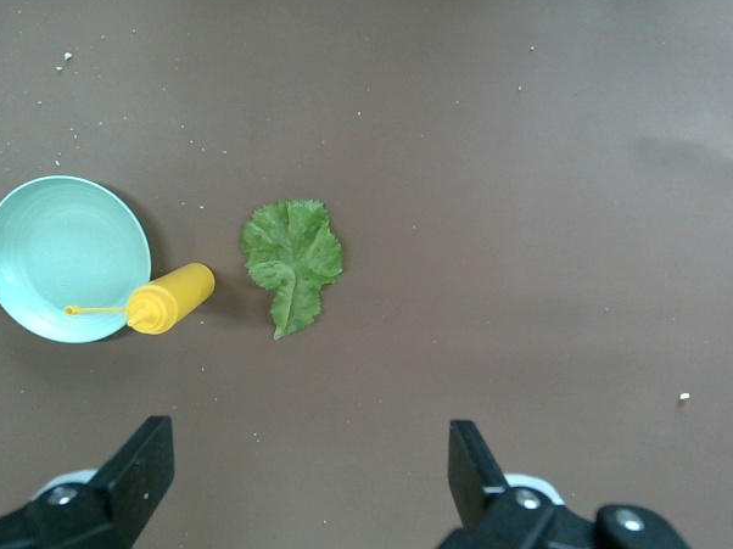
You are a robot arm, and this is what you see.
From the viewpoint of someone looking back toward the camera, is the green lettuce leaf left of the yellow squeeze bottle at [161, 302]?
yes
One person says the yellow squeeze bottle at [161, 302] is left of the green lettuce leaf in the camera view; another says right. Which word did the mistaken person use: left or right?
right
